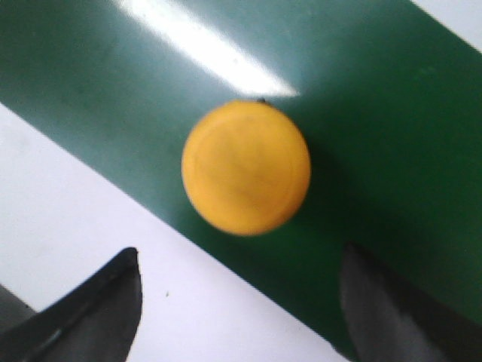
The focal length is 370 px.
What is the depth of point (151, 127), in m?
0.18
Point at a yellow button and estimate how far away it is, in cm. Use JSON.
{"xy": [246, 170], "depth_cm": 12.2}
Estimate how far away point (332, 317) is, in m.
0.19
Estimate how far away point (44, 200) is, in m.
0.27
